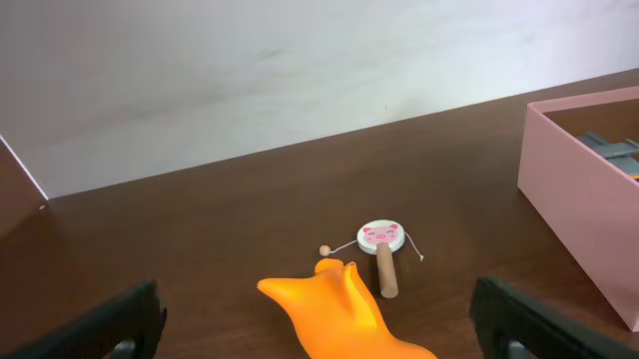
### how far left right up down to get on the orange toy
right by 5 mm, down by 103 mm

### Moving forward 50 mm along where it's aimed, does the hand stay short of the orange toy? Yes or no?
yes

